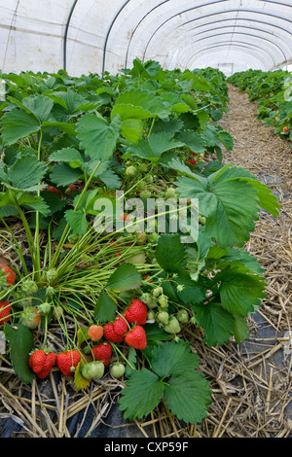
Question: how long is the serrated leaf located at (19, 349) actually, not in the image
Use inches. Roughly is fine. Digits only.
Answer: 3

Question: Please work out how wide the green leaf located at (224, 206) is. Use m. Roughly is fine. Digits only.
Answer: 0.12

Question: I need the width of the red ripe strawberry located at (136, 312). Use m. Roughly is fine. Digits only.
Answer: 0.04

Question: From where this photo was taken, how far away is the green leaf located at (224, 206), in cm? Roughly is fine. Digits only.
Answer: 56

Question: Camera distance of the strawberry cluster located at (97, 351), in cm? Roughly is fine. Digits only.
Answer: 55

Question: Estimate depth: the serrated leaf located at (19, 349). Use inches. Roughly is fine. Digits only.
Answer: 20

